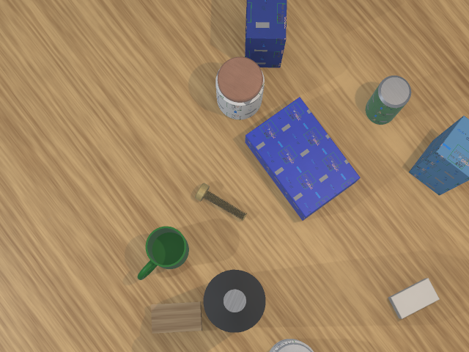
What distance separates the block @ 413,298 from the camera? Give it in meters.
1.38

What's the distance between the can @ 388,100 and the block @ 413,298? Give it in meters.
0.33

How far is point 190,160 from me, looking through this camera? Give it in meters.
1.44

